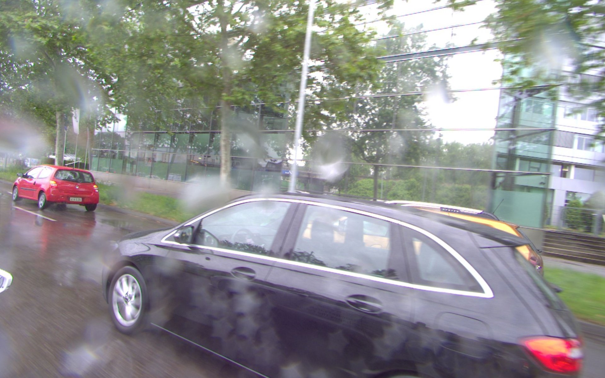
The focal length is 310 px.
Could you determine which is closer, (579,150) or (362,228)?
(362,228)

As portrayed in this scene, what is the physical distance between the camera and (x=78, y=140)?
56.2m

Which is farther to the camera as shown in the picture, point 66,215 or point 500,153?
point 500,153

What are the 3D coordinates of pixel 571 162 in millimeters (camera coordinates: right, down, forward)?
(34164, -4272, 39650)

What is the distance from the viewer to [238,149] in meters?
40.7

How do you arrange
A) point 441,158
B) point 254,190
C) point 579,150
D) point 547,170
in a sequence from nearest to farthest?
point 547,170 < point 441,158 < point 254,190 < point 579,150

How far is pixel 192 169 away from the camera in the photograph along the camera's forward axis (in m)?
41.4

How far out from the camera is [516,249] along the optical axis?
1843 mm

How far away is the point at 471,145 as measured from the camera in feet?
51.9

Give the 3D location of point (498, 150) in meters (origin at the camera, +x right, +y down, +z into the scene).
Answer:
(9.45, -2.19, 15.06)

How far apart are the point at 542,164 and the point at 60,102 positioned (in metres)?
24.4

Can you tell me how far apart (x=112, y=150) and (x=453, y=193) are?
34128mm

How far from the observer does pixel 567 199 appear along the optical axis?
112 ft

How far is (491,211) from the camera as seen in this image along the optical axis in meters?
15.3

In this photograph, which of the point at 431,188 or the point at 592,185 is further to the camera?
the point at 592,185

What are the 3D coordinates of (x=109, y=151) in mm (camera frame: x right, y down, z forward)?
(-21597, -4955, 34602)

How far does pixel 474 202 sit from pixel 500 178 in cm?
160

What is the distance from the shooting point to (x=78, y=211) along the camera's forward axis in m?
10.7

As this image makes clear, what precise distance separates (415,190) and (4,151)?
3220cm

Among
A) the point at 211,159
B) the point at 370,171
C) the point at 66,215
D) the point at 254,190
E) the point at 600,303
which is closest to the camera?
the point at 600,303

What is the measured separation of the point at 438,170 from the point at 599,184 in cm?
2983

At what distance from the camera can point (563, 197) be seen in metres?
33.2

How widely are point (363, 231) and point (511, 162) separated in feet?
52.6
